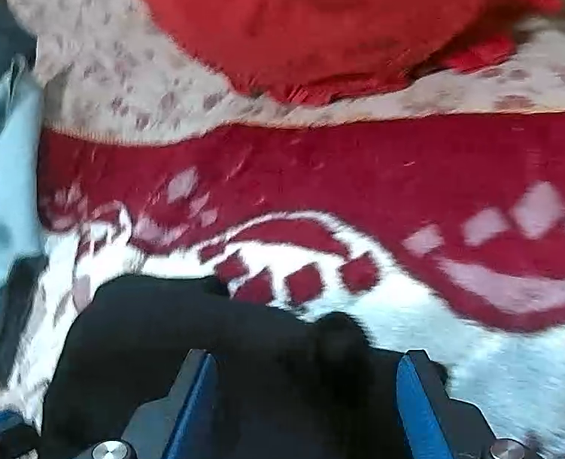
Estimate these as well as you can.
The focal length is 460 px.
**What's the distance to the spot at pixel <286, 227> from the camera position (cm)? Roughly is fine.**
27 cm

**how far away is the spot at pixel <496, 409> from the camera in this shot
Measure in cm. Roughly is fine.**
15 cm

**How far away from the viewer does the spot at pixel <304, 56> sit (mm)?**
367 mm

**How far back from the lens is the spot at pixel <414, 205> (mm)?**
234 mm

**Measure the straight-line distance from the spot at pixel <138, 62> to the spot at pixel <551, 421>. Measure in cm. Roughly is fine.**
64 cm

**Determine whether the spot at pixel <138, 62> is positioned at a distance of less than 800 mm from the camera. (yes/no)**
yes

